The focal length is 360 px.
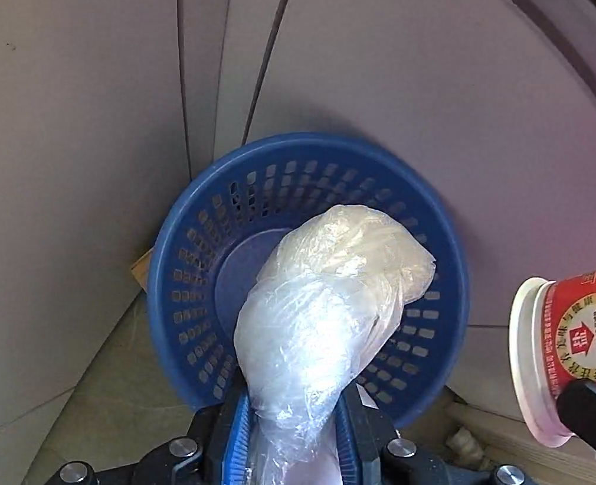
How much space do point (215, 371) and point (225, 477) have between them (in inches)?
10.25

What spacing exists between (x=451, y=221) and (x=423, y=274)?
17.2cm

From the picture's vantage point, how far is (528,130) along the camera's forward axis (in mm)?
172

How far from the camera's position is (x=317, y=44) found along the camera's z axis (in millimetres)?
224

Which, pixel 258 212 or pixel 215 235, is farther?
pixel 258 212

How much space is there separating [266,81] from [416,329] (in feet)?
0.894

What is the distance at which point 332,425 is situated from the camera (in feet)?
0.315

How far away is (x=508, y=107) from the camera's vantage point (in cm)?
17.0

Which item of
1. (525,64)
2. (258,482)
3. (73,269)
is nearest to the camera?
(258,482)

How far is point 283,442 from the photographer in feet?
0.306

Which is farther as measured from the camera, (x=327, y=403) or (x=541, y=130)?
(x=541, y=130)

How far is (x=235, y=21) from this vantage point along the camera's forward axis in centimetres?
24.6

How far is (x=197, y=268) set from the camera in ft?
1.018

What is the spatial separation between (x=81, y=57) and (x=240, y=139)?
28.2 cm

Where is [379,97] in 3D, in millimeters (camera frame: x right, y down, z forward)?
(56, -101, 234)

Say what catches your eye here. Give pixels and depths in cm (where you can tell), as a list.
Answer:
- blue perforated basket (231, 208): 30.4 cm
- crumpled clear plastic bag (325, 316)
- cup (585, 339)

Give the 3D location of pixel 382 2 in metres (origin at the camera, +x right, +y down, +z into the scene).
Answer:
(0.046, -0.134, 0.166)

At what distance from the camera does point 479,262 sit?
30.9 cm
